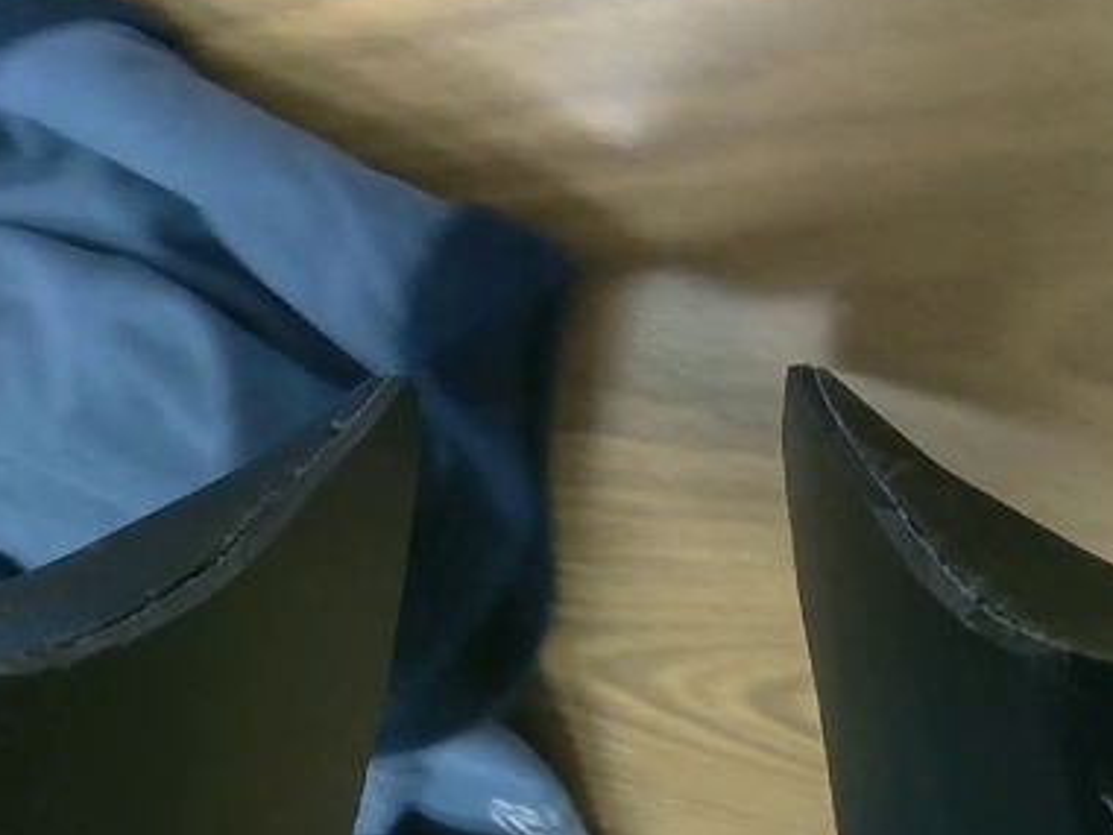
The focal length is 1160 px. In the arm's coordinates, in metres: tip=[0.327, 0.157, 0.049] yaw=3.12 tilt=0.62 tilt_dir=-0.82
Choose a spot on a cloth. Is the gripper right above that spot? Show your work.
Cloth: pixel (89, 282)
Where the gripper would land: (671, 318)
Offset right in the image ~ -0.090 m
Offset up in the image ~ -0.002 m
Image right, in the arm's axes = (cos(yaw), sin(yaw)) = (cos(3.12), sin(3.12)) = (-1.000, 0.022)
Image up, in the arm's axes = (-sin(yaw), cos(yaw)) = (-0.022, -1.000)
Move = offset right * image right + offset up * image up = -0.090 * (-1.000, 0.022) + (-0.002) * (-0.022, -1.000) = (0.090, 0.000) m
Goal = tip + move = (0.327, 0.157) + (0.090, 0.000) = (0.417, 0.157) m
Distance to move = sqrt(0.090**2 + 0.000**2) = 0.090 m
Lined up (within 0.02 m)? 0.090 >= 0.02, so no
